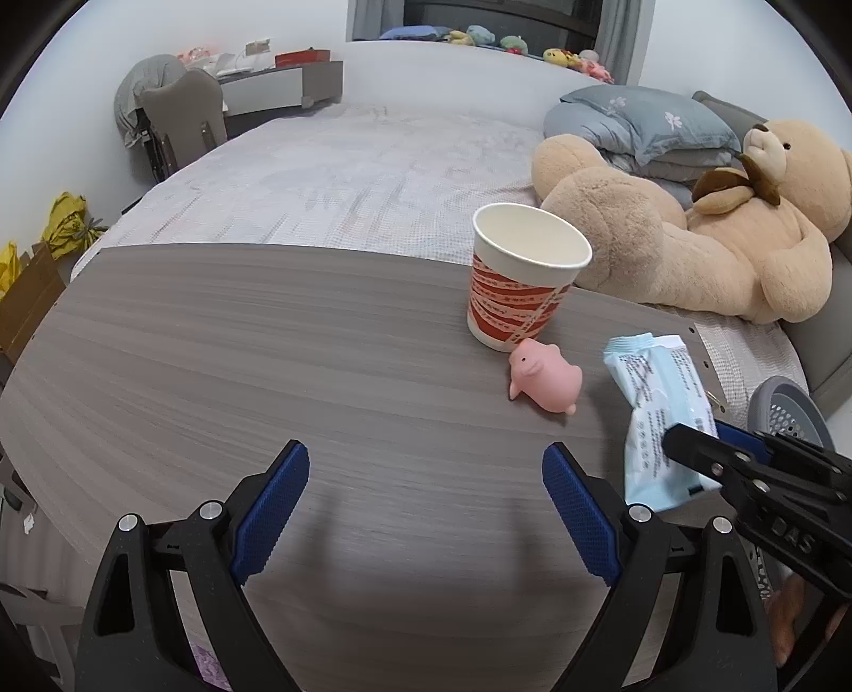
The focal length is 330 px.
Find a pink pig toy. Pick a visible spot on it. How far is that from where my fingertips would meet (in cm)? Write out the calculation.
Where the fingertips would meet: at (426, 441), depth ≈ 13.1 cm
Pink pig toy: at (542, 373), depth ≈ 17.3 cm
Ahead = object depth − fingertip depth = 17.3 − 13.1 = 4.2 cm
Right of the fingertips ≈ 6.4 cm
Down from the fingertips ≈ -2.6 cm
Distance = √(ahead² + right² + down²) = √(4.2² + 6.4² + (-2.6)²) = 8.1 cm
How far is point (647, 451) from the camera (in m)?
0.132
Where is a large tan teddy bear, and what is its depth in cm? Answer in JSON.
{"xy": [631, 222], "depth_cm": 29.9}
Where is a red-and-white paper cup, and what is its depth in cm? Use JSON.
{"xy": [516, 260], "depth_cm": 15.2}
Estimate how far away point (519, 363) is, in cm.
18.1
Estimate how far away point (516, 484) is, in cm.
16.0
